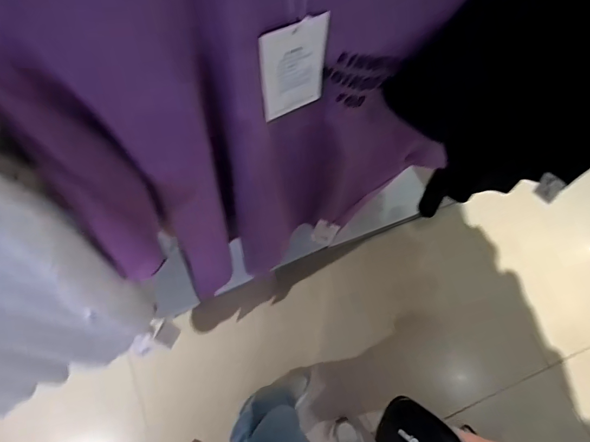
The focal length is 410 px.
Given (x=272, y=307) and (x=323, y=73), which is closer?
(x=323, y=73)

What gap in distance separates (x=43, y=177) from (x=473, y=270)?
147.0 cm

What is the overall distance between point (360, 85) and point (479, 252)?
4.000 feet

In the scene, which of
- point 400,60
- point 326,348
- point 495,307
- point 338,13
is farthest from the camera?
point 495,307

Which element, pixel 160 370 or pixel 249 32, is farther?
pixel 160 370

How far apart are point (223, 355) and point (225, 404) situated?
0.144 meters

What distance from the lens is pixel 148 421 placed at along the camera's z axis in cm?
119.8

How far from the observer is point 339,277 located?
4.884ft

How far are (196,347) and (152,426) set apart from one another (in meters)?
0.250

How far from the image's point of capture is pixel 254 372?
1.280 meters

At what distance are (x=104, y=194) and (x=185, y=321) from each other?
0.972 meters

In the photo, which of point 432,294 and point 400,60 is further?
point 432,294

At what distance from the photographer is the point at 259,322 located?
1.321 meters

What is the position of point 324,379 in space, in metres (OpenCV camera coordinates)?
(0.094, 0.507, 1.308)

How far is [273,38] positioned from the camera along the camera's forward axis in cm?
35.5

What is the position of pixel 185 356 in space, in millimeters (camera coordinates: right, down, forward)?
(-334, 412, 1236)

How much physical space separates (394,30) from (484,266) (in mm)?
1285

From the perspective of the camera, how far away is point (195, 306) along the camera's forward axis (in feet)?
4.163

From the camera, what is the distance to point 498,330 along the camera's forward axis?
148.9 centimetres

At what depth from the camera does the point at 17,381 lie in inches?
24.73

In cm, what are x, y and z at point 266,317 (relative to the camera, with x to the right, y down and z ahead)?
(-9.2, 31.4, 133.1)

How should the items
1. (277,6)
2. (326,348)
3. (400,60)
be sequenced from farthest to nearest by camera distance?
(326,348), (400,60), (277,6)

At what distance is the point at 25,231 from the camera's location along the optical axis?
28.7cm
